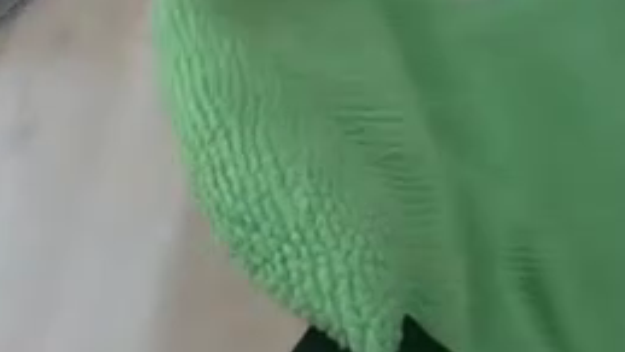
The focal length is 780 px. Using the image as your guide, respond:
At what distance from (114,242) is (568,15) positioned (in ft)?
0.54

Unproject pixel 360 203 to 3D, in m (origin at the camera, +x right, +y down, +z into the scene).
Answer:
(0.006, 0.004, 0.106)

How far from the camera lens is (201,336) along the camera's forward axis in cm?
23.2

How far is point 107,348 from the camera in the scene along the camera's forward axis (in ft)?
0.81

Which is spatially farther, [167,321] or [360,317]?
[167,321]

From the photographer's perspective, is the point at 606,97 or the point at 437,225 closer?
the point at 437,225

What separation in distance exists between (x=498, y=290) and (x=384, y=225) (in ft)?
0.23

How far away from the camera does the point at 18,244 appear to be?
0.30 metres

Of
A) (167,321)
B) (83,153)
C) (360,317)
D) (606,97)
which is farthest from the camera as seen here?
(83,153)

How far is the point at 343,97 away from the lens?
0.12 metres

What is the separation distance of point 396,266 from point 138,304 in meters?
0.16

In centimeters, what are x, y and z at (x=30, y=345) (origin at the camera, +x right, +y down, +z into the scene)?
(-9.8, 5.9, 26.6)

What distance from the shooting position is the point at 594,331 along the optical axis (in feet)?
0.54

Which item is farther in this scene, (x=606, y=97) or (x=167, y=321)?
(x=167, y=321)

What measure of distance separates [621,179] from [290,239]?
0.366ft

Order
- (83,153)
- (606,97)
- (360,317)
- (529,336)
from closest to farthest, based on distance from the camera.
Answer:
(360,317) < (529,336) < (606,97) < (83,153)

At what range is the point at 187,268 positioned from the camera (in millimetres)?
248

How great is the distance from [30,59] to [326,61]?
277 millimetres

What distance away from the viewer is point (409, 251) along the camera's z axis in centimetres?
11.0

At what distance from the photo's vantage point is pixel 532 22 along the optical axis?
0.22m

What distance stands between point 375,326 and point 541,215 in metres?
0.10

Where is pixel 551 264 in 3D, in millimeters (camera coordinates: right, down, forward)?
(53, 20, 174)

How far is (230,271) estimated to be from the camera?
0.785ft
